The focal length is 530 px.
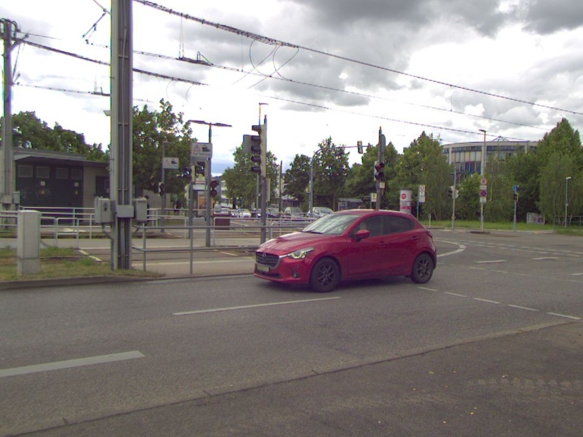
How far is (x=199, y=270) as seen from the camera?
37.0 feet

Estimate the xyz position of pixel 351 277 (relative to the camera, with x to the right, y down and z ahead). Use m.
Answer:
(1.23, 1.17, 10.95)

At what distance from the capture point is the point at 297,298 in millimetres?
8466

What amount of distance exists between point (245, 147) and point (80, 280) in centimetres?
661

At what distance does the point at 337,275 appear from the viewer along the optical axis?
32.4 ft

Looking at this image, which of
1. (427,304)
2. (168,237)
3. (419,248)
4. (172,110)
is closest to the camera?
(427,304)

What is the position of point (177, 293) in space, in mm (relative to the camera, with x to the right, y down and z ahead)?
(-1881, 1175, 8773)

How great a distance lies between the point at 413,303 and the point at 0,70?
2074 centimetres

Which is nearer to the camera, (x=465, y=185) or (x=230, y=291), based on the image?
(x=230, y=291)

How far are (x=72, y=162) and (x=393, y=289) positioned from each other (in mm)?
26513

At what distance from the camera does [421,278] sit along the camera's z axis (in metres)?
11.1

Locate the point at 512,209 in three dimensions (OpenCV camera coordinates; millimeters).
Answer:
(27458, -1102, 66213)

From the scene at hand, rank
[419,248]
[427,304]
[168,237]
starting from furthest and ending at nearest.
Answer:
[168,237]
[419,248]
[427,304]

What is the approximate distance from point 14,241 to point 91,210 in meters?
1.52

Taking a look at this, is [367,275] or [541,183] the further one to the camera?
[541,183]

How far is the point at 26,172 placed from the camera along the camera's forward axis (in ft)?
90.5

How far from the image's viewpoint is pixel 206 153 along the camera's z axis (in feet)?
59.4

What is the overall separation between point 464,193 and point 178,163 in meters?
51.5

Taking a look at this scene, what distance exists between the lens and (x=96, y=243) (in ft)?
53.3

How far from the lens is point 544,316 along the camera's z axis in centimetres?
744

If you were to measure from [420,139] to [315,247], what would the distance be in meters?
69.1

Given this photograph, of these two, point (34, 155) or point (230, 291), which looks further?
point (34, 155)

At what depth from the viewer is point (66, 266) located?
11.1 m
